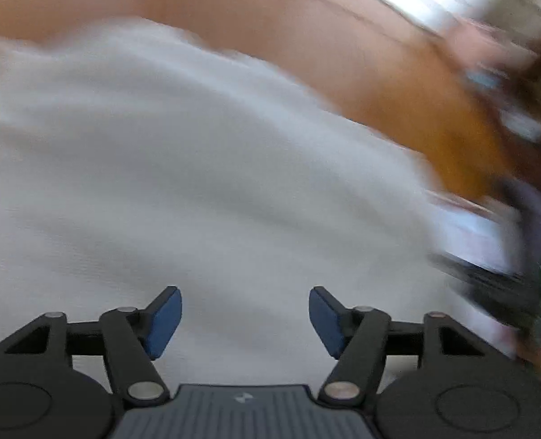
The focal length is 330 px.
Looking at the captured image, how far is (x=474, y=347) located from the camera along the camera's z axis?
0.242 ft

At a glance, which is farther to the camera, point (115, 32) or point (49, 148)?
point (115, 32)

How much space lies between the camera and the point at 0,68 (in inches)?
7.03

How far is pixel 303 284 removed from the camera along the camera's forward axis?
228 millimetres

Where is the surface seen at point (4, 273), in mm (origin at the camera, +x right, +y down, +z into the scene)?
(-143, 28, 136)

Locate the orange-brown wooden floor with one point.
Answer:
(395, 87)

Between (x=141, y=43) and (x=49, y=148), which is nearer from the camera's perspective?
(x=49, y=148)

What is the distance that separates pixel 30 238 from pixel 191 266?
0.099 meters

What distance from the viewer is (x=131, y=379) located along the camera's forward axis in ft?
0.208

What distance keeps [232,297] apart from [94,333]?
0.121 metres

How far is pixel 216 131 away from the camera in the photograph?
254 mm

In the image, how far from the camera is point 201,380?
6.52 inches

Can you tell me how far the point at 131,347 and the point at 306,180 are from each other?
8.54 inches

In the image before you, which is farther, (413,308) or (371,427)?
(413,308)

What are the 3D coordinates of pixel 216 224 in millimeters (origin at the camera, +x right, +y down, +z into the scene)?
(-36, 3, 218)

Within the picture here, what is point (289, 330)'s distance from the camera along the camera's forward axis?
0.675 feet

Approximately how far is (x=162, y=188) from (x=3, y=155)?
112 millimetres

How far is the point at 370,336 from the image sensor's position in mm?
85
